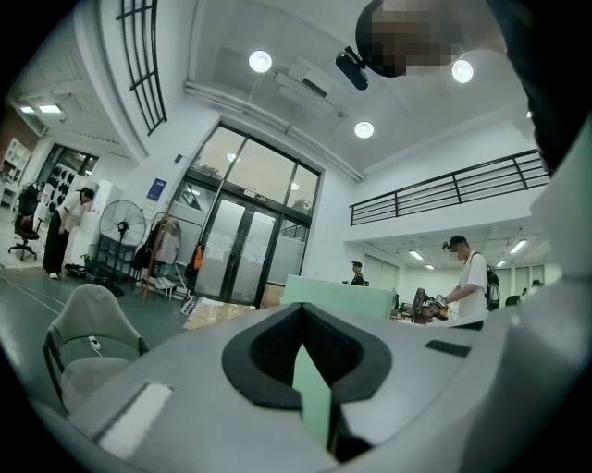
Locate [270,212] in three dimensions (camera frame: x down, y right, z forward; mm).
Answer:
(-549, -652, 3309)

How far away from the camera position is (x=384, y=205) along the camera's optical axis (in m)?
3.28

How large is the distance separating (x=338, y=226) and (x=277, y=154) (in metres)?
2.71

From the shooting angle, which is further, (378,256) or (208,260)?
(378,256)

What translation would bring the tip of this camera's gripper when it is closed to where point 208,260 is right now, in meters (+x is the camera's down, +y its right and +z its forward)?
(0.486, -1.826, 2.440)

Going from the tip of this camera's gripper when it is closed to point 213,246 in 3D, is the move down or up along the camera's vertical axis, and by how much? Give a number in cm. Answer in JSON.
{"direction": "down", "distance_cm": 18.6}

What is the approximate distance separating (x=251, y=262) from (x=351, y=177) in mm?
4067

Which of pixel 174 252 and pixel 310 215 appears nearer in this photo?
pixel 174 252

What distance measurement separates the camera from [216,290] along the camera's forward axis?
2.55 m

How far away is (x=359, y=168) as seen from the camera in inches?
166.00

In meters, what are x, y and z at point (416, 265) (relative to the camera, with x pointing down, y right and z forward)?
(1.474, 5.649, 5.374)

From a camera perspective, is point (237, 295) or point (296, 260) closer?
point (237, 295)

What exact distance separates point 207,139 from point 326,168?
11.075ft

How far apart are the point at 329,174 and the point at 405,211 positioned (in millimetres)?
2385

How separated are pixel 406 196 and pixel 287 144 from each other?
333.8cm

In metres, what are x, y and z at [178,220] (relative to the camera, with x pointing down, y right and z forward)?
(-0.283, -2.346, 2.247)

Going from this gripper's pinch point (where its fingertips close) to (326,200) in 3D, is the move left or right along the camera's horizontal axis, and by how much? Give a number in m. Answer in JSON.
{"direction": "right", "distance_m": 0.797}

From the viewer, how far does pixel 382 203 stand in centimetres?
332.7

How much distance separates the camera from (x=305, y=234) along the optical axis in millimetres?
3795

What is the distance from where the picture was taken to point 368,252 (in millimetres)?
4594

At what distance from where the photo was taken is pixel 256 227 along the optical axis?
310.8cm

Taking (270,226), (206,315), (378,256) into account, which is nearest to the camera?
(206,315)

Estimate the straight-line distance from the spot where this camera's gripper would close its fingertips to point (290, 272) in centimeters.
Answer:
347.5

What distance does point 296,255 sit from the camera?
11.765 ft

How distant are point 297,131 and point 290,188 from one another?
154.3 cm

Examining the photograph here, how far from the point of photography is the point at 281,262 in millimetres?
3356

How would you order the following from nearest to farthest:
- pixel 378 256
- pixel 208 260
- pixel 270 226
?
pixel 208 260
pixel 270 226
pixel 378 256
